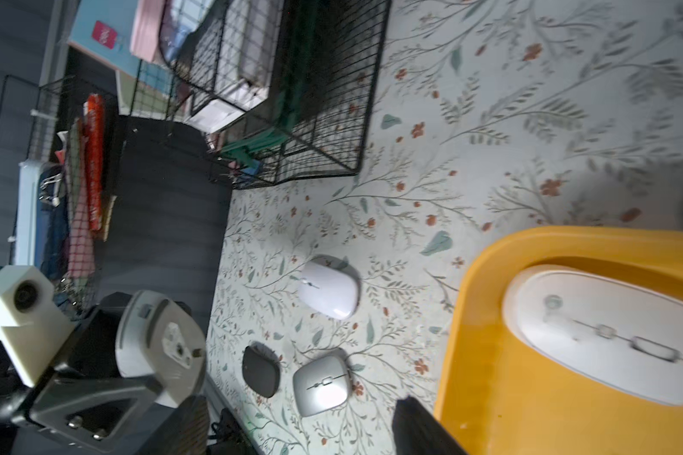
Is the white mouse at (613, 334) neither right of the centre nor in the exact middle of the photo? no
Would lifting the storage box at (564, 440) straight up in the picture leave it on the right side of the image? yes
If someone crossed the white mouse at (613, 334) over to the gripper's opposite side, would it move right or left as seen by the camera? left
